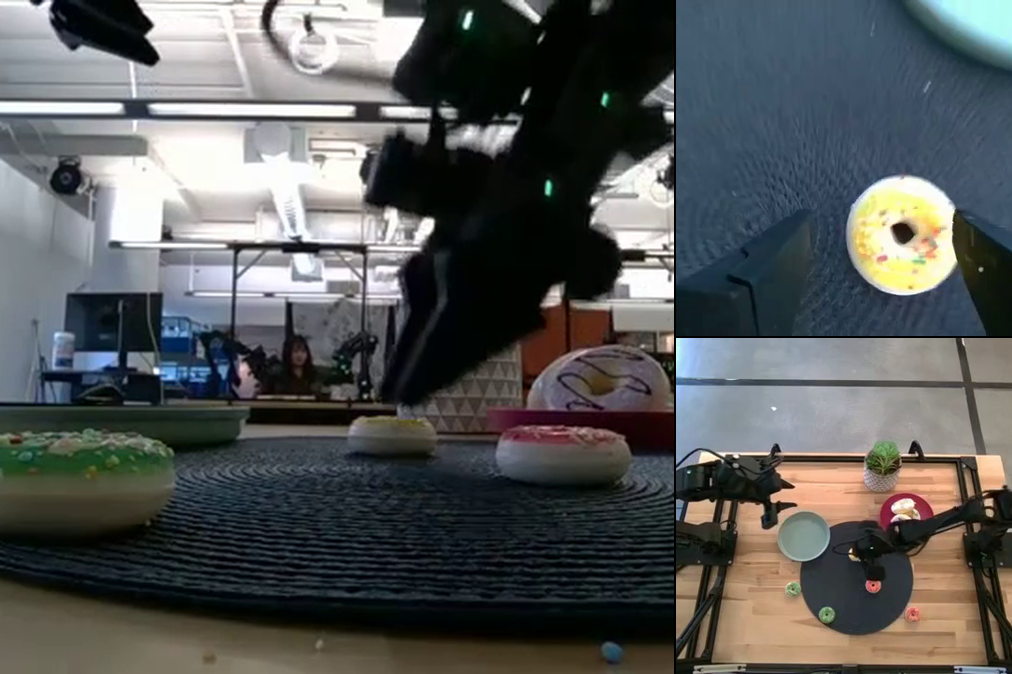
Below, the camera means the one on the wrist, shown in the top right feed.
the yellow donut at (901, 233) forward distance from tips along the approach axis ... 10 millimetres
